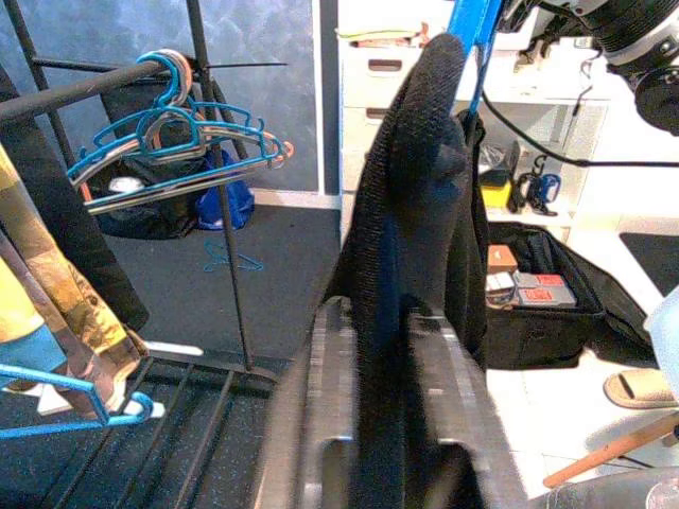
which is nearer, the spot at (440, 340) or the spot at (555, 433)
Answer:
the spot at (440, 340)
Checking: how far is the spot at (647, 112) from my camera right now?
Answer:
approximately 340 mm
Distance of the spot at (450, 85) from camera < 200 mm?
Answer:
yes
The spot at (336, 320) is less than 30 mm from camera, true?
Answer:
no
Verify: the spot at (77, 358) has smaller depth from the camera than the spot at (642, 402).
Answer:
yes
